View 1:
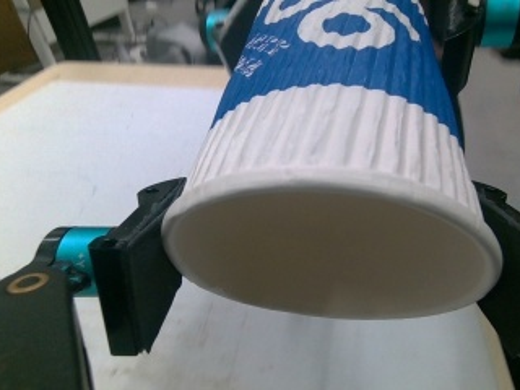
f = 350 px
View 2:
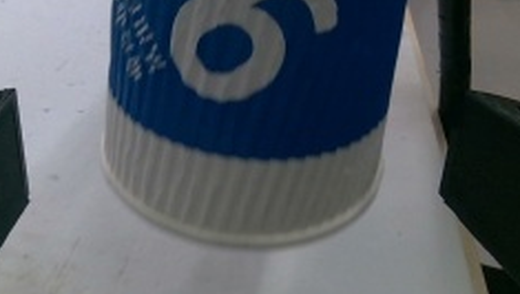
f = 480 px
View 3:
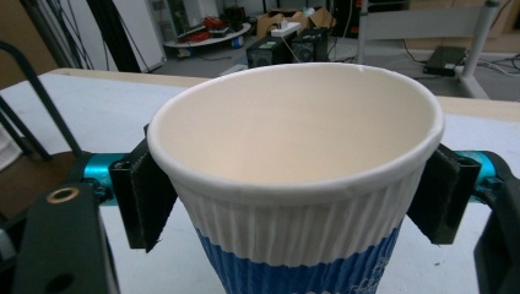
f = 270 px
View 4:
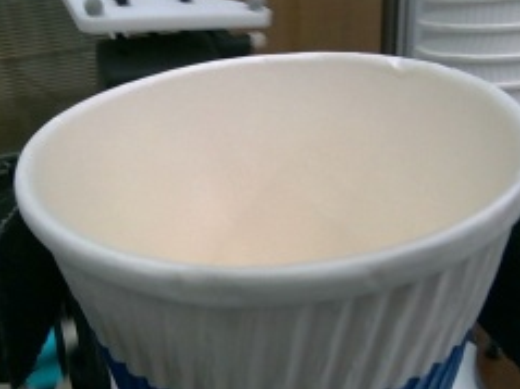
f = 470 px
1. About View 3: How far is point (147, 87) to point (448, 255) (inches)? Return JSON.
{"result_in": 16.4}
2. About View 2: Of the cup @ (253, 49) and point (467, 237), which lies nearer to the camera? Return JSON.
{"result": "cup @ (253, 49)"}
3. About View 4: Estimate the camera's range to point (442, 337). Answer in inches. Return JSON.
{"result_in": 2.5}
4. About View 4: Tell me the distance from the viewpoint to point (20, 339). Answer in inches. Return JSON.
{"result_in": 3.2}
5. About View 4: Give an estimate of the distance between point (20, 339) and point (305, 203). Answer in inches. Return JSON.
{"result_in": 2.6}
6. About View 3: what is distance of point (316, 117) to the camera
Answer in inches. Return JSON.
{"result_in": 3.9}
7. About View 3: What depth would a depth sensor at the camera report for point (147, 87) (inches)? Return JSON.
{"result_in": 16.3}
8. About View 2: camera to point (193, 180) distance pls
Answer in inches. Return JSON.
{"result_in": 3.9}
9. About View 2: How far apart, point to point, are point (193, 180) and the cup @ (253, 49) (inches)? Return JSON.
{"result_in": 1.2}
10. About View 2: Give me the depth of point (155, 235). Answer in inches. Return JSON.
{"result_in": 8.3}
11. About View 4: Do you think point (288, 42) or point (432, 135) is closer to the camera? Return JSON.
{"result": "point (432, 135)"}
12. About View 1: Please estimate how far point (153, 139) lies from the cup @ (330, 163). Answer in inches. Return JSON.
{"result_in": 14.2}
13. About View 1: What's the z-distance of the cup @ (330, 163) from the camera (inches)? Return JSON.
{"result_in": 1.9}
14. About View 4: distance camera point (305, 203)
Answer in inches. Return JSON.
{"result_in": 4.4}
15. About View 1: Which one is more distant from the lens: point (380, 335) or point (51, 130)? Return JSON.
{"result": "point (51, 130)"}
